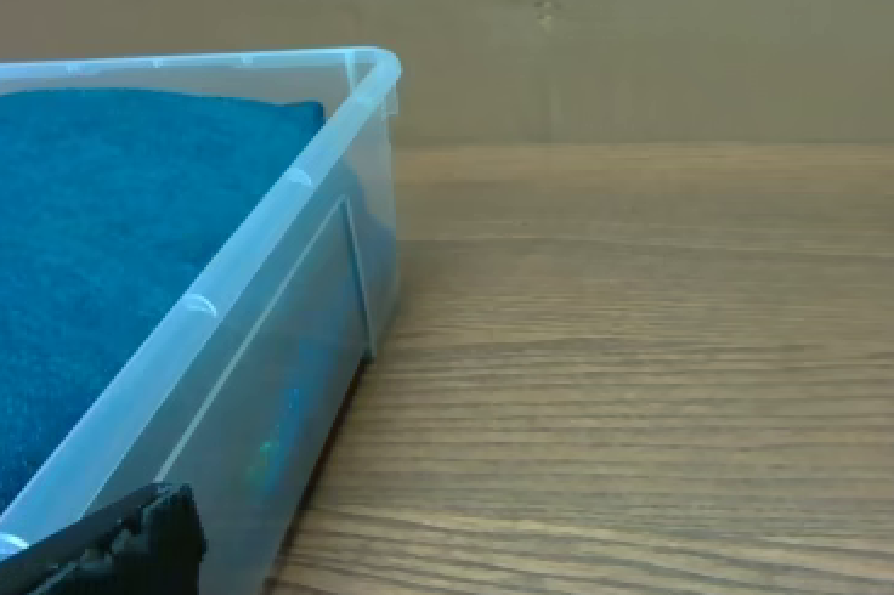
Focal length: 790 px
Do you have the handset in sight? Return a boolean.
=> False
